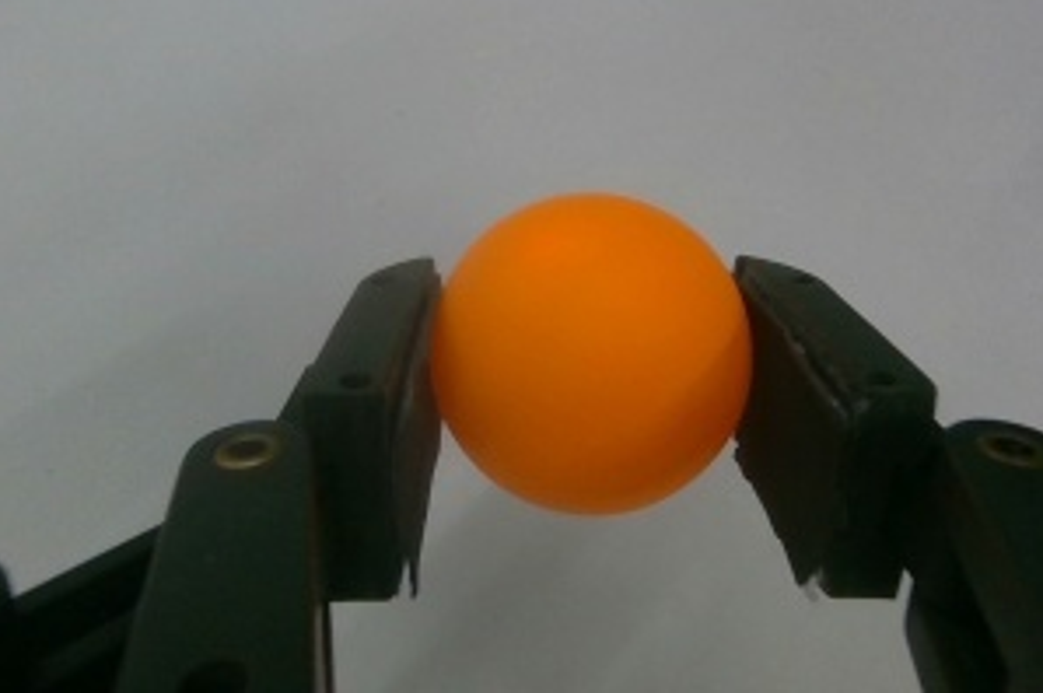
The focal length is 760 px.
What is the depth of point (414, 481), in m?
0.082
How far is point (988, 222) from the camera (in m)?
0.226
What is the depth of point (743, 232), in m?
0.207
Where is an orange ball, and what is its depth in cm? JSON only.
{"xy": [589, 358], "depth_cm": 6.9}
